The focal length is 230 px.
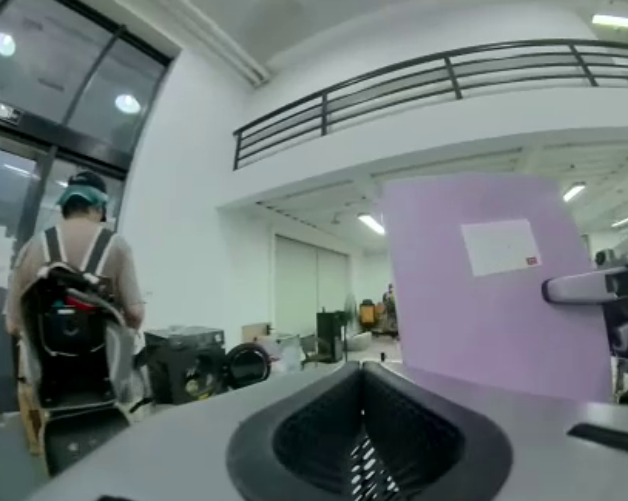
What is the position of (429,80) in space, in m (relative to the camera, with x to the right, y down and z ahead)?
(1.192, -1.885, 1.996)

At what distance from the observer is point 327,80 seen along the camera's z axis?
2849mm

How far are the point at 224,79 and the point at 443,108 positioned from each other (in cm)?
346.2

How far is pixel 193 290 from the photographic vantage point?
2.831 metres

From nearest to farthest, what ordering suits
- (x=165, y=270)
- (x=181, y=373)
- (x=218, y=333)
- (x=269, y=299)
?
(x=181, y=373) → (x=218, y=333) → (x=165, y=270) → (x=269, y=299)

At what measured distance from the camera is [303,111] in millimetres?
2844

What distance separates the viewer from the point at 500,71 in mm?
1594

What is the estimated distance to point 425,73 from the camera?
6.611 ft

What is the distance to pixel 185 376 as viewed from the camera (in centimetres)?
175.8

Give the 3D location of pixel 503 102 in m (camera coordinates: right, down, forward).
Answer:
(1.626, -1.349, 1.426)

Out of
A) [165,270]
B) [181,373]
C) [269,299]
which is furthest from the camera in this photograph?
[269,299]

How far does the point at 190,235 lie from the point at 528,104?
3.898 m

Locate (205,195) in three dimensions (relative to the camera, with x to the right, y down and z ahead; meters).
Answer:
(-1.484, -0.745, 3.090)

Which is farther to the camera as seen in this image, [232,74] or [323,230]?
[323,230]

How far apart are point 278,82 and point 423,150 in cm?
299.5

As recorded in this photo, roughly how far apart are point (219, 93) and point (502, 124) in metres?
3.873

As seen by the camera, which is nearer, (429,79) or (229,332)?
(429,79)

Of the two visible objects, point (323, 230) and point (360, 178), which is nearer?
point (360, 178)

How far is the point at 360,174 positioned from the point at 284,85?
2.331 metres

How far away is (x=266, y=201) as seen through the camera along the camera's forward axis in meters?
3.733

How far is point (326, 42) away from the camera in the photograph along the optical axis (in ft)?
9.773

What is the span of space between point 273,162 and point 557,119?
297.0 cm

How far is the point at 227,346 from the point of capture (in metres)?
3.131
